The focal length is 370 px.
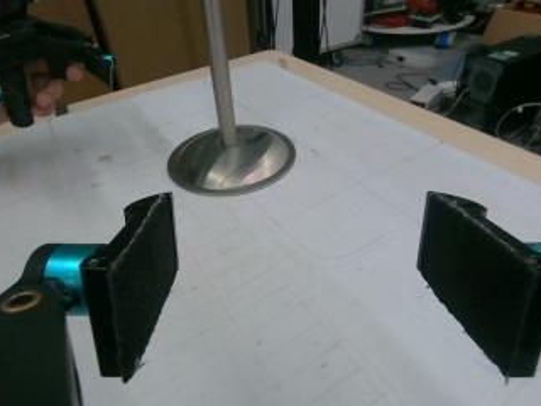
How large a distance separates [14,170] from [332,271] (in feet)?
1.32

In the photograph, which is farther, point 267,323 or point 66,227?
point 66,227

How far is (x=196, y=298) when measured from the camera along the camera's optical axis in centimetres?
26.9

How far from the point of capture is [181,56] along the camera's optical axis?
1933 mm

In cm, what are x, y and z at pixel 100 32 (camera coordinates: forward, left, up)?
(176.4, 83.2, 83.2)

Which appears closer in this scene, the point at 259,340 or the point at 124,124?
the point at 259,340

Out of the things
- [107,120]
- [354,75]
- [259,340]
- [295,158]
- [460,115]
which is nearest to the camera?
[259,340]

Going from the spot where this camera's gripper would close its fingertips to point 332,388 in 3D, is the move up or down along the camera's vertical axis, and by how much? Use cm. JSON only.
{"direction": "down", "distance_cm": 10.0}

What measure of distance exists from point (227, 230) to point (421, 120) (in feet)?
1.01

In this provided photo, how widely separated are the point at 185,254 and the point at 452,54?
272.1cm

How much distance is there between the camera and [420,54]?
251.4 centimetres

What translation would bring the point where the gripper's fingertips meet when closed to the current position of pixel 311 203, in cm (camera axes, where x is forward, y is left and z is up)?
(23.3, -3.3, 0.6)

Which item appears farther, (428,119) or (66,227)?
(428,119)

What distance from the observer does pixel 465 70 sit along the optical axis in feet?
4.94

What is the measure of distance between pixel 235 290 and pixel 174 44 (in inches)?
74.55

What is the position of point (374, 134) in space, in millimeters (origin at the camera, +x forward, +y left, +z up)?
(440, -123, 81)

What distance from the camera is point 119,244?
0.07 meters

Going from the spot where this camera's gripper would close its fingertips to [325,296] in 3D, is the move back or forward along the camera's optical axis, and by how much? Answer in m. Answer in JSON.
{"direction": "forward", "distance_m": 0.150}

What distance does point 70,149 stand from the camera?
467 mm

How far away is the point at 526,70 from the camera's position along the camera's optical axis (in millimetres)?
1426

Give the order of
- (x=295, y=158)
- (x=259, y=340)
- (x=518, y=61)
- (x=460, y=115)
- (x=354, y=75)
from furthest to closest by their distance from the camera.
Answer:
(x=354, y=75)
(x=460, y=115)
(x=518, y=61)
(x=295, y=158)
(x=259, y=340)

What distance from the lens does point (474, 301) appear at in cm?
8.1

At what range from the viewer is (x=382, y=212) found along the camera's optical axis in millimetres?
330

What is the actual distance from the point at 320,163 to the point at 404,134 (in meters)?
0.12

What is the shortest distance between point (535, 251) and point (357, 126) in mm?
409

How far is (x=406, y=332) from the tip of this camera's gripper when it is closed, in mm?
167

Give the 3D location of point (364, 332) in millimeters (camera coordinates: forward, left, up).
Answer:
(238, -60, -83)
